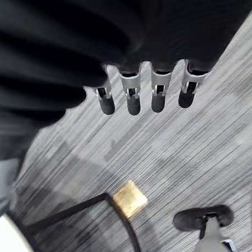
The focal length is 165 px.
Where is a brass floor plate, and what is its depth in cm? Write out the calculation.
Location: (129, 200)
Edges: (120, 189), (140, 211)
Span in the image = sqrt((140 - 120)^2 + (211 - 189)^2) = 30 px
Actual span: about 10.8 cm
Distance from the camera = focal length * actual span / span in the image = 165 * 10.8 / 30 = 59.4 cm
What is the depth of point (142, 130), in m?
0.64
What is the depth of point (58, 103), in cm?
6.4
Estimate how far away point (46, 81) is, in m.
0.06
